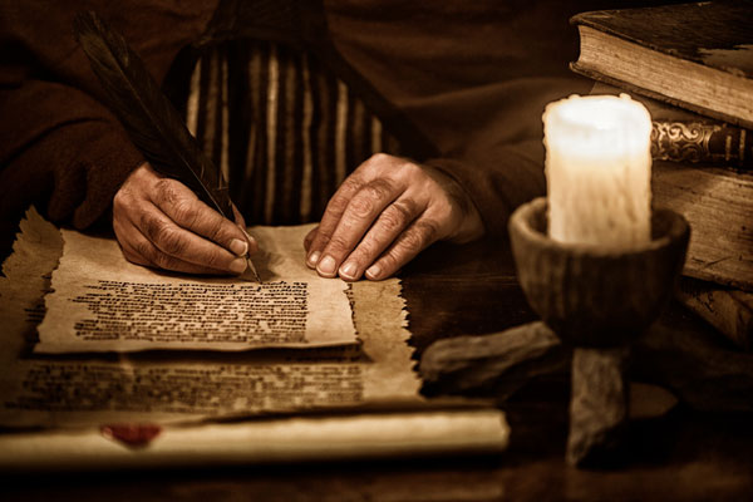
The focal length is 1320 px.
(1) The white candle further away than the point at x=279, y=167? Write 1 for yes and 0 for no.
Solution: 0
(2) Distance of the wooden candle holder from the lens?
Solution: About 878mm
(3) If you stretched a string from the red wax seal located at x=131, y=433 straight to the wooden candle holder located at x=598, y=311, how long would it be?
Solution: About 328mm
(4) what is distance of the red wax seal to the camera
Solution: About 906mm
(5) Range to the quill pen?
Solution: About 1226mm
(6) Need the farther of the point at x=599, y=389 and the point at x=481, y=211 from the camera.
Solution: The point at x=481, y=211
